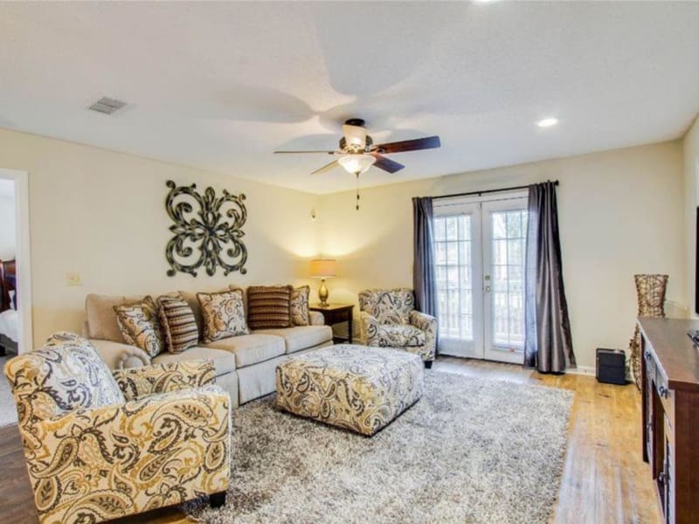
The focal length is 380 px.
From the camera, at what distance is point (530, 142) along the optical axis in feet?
12.1

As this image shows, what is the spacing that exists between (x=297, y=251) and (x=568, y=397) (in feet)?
12.8

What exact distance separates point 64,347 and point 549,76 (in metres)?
3.12

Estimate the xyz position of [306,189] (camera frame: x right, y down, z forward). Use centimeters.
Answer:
(-65, -109, 581)

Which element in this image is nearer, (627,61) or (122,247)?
(627,61)

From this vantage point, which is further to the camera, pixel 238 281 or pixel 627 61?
pixel 238 281

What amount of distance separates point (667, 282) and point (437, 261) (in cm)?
239

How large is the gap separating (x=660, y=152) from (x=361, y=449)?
3.96m

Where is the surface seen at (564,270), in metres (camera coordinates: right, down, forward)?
(2.40, 0.09, 4.28)

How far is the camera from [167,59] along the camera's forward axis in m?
2.06

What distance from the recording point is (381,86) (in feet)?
7.84

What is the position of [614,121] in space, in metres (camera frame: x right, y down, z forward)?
(2.17, -1.15, 3.14)

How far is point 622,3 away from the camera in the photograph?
1675 mm

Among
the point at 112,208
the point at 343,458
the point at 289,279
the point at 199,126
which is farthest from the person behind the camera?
the point at 289,279

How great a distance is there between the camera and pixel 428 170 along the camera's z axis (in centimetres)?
475

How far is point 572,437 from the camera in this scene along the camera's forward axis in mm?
2770

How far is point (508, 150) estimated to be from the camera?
13.0 feet

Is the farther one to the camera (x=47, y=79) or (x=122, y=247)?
(x=122, y=247)

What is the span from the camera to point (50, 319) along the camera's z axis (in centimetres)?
330

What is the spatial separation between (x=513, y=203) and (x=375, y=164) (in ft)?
7.17

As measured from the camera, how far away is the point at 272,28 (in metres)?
1.80

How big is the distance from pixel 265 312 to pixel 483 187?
3068 millimetres

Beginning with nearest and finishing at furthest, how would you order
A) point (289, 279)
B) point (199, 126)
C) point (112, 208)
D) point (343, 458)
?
point (343, 458) < point (199, 126) < point (112, 208) < point (289, 279)
